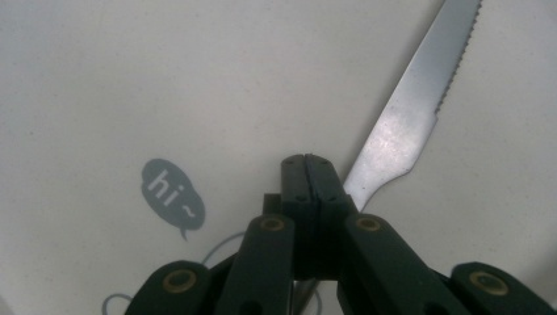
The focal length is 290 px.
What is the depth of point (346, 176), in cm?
11.2
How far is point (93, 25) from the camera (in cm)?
11.4
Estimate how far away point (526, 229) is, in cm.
11.0
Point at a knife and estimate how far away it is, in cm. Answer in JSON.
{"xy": [397, 139], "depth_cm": 11.3}
